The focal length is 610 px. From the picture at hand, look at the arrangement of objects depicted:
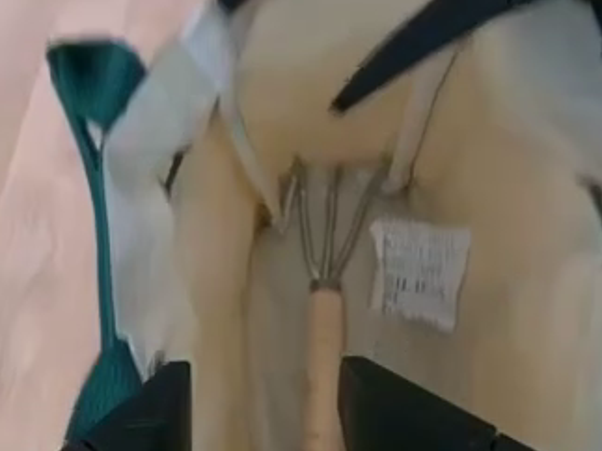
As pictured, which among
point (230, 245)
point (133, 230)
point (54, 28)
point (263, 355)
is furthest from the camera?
point (54, 28)

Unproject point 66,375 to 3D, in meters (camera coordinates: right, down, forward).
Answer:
(-0.114, 0.073, 0.276)

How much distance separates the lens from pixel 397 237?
0.949 feet

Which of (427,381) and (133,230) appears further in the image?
(427,381)

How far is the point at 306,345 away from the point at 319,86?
0.11 m

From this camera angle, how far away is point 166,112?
180 mm

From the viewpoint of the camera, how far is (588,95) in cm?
18.8

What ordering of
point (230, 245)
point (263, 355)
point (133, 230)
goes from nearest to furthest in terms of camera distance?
point (133, 230)
point (230, 245)
point (263, 355)

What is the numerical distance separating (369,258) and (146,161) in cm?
14.8

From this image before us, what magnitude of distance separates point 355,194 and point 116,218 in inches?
6.61

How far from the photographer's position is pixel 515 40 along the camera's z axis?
210 millimetres

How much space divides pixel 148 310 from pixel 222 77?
3.31 inches

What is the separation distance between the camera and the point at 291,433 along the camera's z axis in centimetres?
25.9

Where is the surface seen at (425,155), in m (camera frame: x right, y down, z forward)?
(0.053, -0.030, 0.282)

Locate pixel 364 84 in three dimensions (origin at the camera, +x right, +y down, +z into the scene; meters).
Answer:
(0.012, -0.029, 0.130)

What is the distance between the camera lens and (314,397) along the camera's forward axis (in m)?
0.26

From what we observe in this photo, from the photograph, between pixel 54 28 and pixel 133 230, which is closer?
pixel 133 230

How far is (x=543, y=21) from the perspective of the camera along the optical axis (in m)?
0.20

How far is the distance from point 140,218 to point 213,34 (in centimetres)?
6.4

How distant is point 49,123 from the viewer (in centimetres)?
34.2

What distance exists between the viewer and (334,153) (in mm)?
296

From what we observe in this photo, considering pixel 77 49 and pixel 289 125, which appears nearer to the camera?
pixel 77 49

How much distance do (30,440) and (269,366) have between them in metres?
0.12
